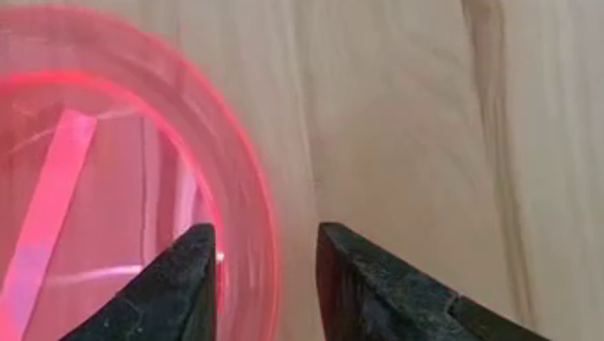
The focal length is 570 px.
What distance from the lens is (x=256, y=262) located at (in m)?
0.16

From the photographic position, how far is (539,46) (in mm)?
162

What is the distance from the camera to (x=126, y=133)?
167 mm

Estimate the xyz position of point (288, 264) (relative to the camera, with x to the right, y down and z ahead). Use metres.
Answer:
(-0.004, 0.026, 0.160)

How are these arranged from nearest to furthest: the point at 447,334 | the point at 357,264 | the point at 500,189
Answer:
the point at 447,334
the point at 357,264
the point at 500,189

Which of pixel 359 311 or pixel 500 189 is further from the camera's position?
pixel 500 189

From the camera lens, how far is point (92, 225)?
165mm

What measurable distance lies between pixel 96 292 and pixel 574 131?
5.43 inches

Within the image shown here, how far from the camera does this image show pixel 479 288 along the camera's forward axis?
6.17 inches

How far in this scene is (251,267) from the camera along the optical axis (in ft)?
0.51

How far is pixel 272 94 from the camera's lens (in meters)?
0.17

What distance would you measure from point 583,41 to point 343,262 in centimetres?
10.9

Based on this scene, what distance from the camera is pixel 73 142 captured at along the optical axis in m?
0.17

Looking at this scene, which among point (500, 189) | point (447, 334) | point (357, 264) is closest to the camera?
point (447, 334)

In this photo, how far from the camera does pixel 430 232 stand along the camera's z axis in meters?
0.16

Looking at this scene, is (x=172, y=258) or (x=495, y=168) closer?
(x=172, y=258)

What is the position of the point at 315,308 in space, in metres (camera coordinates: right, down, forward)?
(0.003, 0.037, 0.159)

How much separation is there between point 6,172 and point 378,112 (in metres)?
0.12

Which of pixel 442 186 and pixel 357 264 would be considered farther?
pixel 442 186

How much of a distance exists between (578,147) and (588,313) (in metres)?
0.04

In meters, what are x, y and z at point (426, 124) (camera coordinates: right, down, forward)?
(0.033, -0.013, 0.162)

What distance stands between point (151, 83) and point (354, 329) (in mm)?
108
